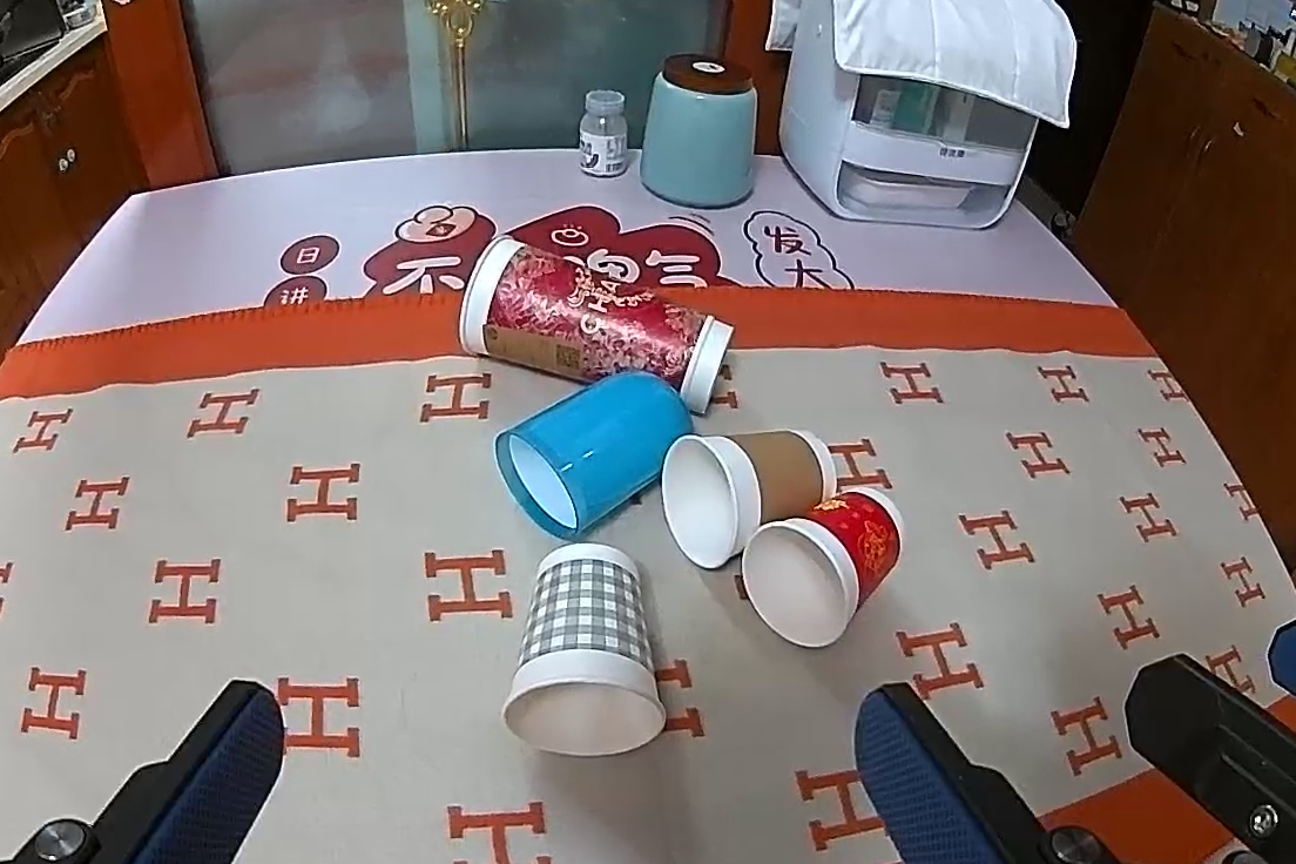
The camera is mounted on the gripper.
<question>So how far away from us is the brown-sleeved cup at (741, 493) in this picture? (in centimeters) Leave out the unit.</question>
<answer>36.8</answer>
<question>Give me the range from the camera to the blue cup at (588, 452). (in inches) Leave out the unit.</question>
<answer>15.6</answer>
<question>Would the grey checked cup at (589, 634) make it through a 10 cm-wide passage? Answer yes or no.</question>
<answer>Yes</answer>
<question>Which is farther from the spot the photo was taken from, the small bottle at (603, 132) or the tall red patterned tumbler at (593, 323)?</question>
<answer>small bottle</answer>
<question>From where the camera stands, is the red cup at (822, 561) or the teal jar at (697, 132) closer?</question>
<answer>red cup</answer>
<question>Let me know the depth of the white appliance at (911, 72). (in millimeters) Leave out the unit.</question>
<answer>516</answer>
